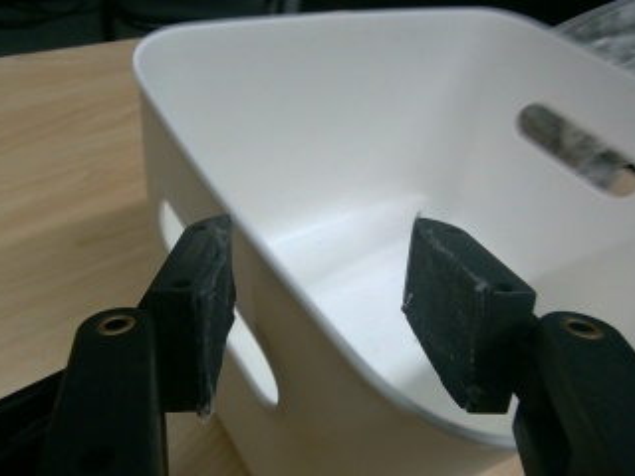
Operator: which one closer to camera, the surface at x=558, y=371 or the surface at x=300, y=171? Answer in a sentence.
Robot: The nearer to the camera, of the surface at x=558, y=371 and the surface at x=300, y=171, is the surface at x=558, y=371.
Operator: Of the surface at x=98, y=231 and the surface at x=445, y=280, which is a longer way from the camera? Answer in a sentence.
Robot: In terms of distance to the camera, between the surface at x=98, y=231 and the surface at x=445, y=280 the larger belongs to the surface at x=98, y=231.
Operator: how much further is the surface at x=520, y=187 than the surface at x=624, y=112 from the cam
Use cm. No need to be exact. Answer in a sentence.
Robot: Compared with the surface at x=624, y=112, the surface at x=520, y=187 is farther from the lens by 4 cm.
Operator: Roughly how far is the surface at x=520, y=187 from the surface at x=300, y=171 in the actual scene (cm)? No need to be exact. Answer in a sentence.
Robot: The distance separating the surface at x=520, y=187 and the surface at x=300, y=171 is roughly 15 cm.
